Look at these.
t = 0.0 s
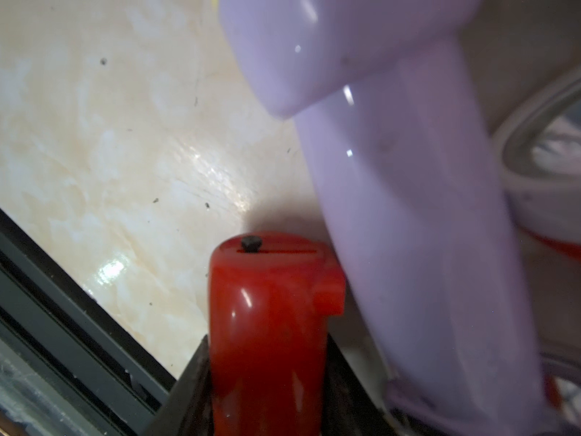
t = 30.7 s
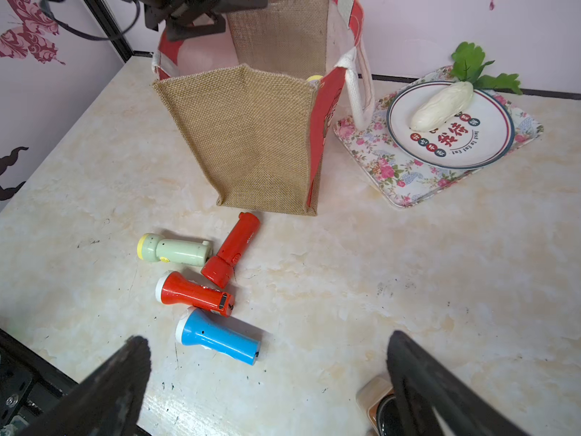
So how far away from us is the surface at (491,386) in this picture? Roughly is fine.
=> 0.33 metres
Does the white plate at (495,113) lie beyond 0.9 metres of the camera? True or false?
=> False
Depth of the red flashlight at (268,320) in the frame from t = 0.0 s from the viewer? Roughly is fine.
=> 0.07 metres
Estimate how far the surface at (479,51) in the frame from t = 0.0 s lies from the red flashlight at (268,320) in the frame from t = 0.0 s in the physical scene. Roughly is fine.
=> 0.09 metres
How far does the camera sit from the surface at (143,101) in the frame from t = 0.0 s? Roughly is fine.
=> 0.08 metres
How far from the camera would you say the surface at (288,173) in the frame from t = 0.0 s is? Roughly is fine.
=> 0.08 metres
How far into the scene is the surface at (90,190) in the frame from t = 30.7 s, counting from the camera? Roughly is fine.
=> 0.50 metres
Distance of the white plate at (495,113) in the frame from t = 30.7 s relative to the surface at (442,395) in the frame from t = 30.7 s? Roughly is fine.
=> 0.57 metres
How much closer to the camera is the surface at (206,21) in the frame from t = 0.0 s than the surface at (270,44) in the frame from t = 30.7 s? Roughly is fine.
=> 0.35 metres
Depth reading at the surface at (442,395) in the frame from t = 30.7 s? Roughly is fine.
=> 0.07 metres
